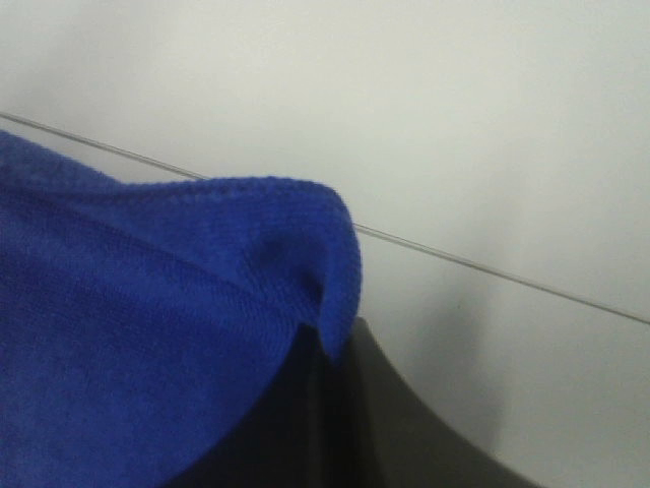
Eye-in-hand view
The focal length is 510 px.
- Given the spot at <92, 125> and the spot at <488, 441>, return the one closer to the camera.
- The spot at <488, 441>.
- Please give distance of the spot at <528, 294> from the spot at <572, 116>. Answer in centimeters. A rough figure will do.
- 11 cm.
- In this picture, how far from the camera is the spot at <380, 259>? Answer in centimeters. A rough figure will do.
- 26 cm.
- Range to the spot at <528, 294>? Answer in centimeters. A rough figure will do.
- 25 cm.
